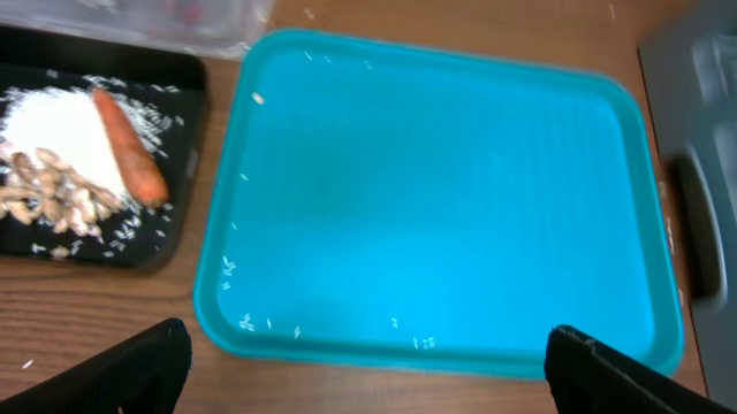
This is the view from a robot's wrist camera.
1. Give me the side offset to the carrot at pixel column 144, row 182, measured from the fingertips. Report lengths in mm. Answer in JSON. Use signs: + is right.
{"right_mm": -179}
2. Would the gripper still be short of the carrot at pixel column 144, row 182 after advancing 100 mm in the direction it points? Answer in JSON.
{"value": true}
